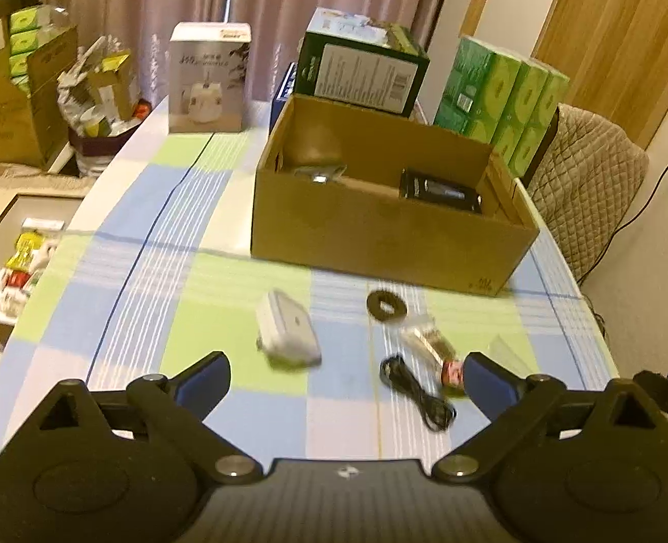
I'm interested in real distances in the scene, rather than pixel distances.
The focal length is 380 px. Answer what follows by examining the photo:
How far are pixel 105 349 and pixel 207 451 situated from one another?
1.144 feet

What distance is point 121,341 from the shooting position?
349mm

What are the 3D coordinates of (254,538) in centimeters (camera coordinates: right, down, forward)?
(-1.2, 3.8, 4.4)

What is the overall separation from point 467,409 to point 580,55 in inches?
32.24

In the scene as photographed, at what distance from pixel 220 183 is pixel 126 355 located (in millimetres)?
305

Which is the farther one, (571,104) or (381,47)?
(571,104)

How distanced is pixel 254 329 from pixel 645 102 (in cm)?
110.1

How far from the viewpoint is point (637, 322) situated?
2.710 ft

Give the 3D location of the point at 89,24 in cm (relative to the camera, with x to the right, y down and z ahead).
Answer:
(-111.3, -109.1, 117.2)

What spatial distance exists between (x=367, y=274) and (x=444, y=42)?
1138 millimetres

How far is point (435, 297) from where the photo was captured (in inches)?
19.10

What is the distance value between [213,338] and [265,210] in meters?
0.149

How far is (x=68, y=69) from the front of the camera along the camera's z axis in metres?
0.936

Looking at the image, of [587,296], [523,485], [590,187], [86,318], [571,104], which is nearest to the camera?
[523,485]

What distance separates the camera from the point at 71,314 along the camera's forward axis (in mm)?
351

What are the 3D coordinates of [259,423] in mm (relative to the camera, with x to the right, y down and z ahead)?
(-70, 140, 329)

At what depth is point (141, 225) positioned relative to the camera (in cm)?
46.3

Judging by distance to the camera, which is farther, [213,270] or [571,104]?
[571,104]

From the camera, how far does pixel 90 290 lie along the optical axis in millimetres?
378

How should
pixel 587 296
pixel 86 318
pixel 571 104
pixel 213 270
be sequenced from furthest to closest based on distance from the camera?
pixel 587 296
pixel 571 104
pixel 213 270
pixel 86 318

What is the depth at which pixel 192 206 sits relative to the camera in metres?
0.506

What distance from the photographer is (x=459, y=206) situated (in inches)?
21.98

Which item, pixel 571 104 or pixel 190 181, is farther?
pixel 571 104
